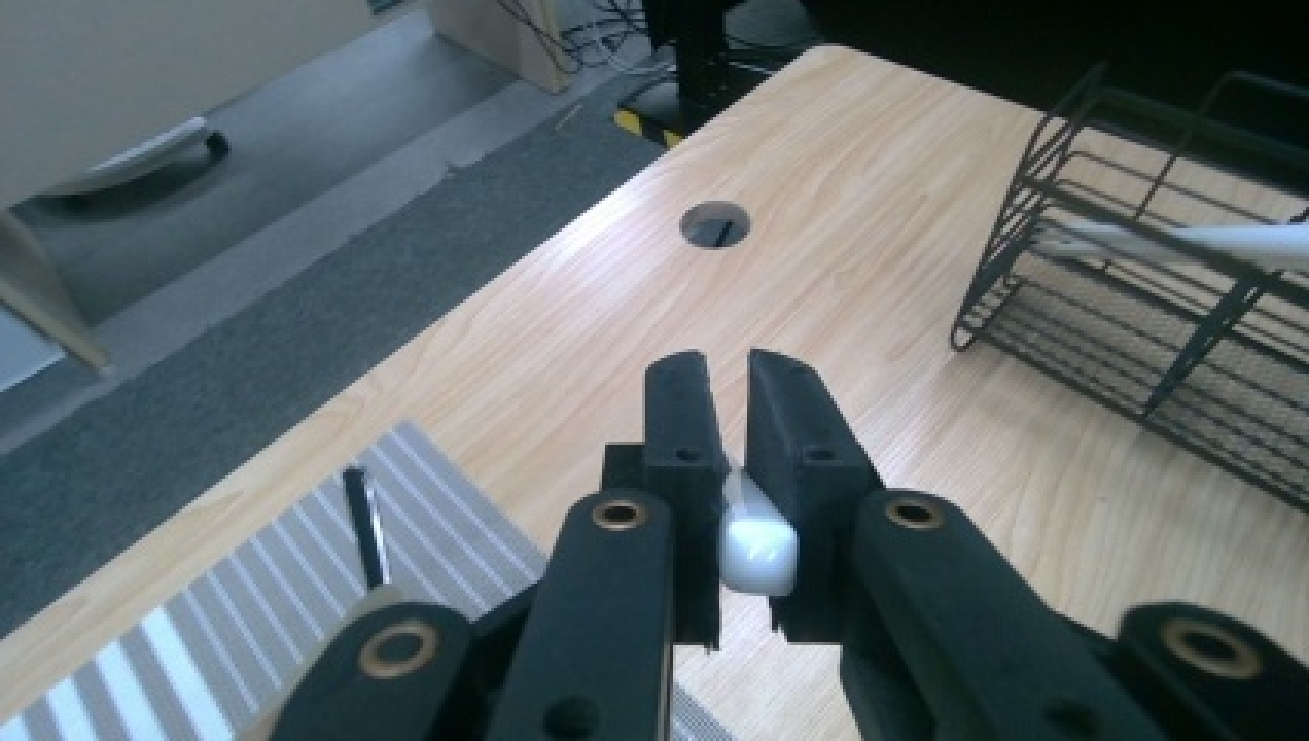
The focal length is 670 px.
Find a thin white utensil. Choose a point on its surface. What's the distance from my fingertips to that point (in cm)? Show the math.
Where the fingertips would meet: pixel (712, 414), depth ≈ 11.4 cm
Thin white utensil: pixel (757, 541), depth ≈ 7.8 cm
Ahead = object depth − fingertip depth = 7.8 − 11.4 = -3.6 cm
Right of the fingertips ≈ 0.2 cm
Down from the fingertips ≈ 1.3 cm
Total distance = √(ahead² + right² + down²) = √((-3.6)² + 0.2² + 1.3²) = 3.8 cm
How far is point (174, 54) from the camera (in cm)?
111.1
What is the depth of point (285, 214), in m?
1.504
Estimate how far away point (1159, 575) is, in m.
0.303
